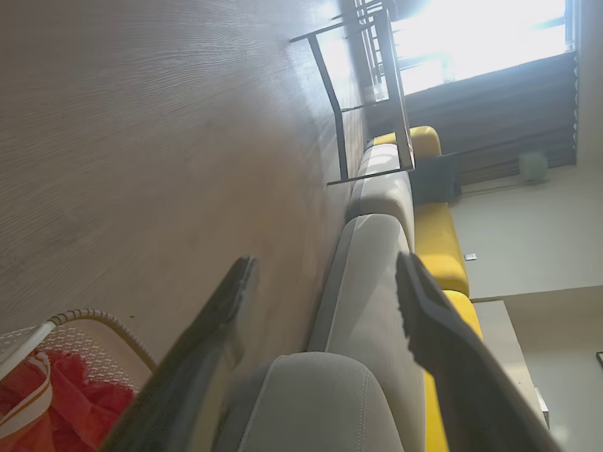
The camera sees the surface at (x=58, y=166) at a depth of 52.0 centimeters.
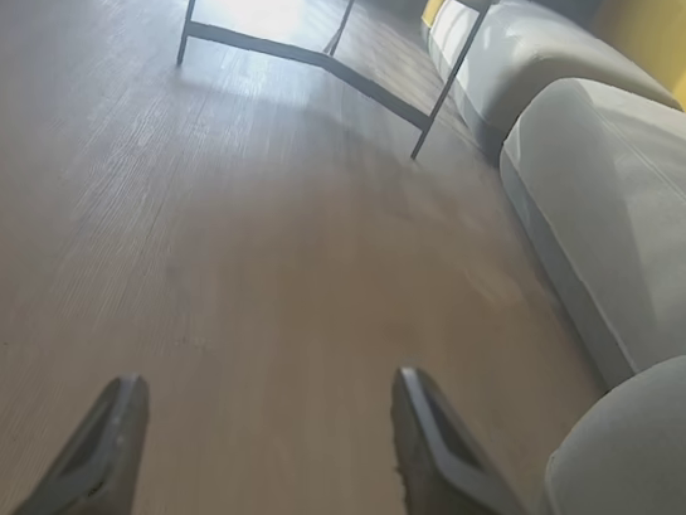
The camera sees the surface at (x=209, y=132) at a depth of 126.4 centimeters.
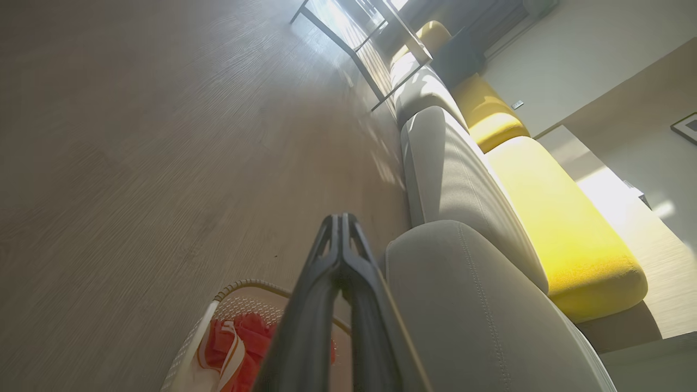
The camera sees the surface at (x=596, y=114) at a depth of 171.7 centimeters.
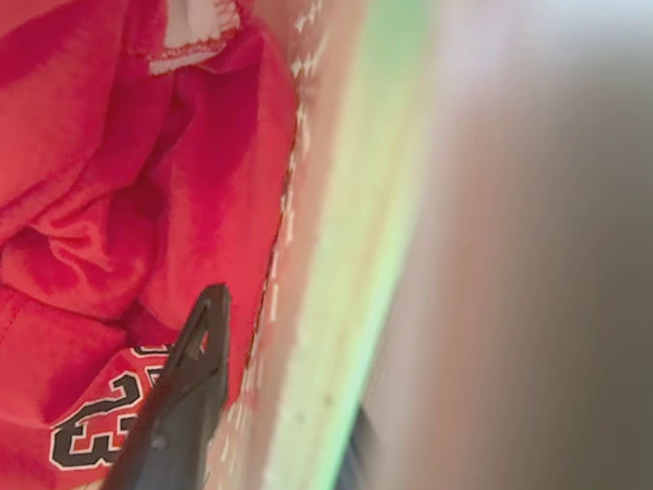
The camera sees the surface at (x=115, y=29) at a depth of 9.7 centimeters.
